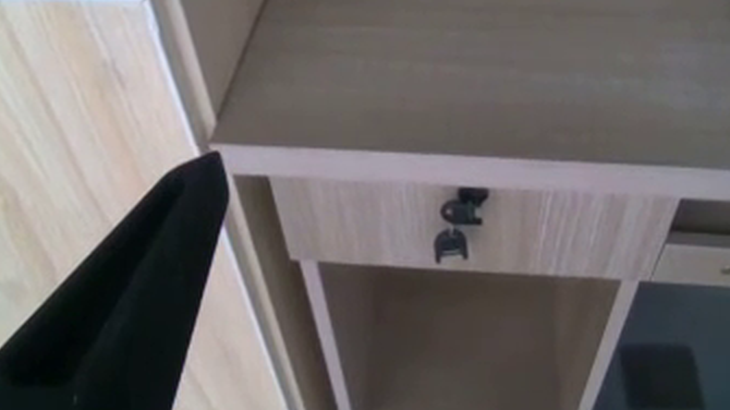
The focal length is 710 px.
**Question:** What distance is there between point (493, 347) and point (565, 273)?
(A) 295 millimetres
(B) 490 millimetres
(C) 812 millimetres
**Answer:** B

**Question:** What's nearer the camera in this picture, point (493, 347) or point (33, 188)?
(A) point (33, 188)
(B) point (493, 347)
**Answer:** A

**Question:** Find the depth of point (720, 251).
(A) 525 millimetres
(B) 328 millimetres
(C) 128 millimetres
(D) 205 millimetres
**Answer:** A

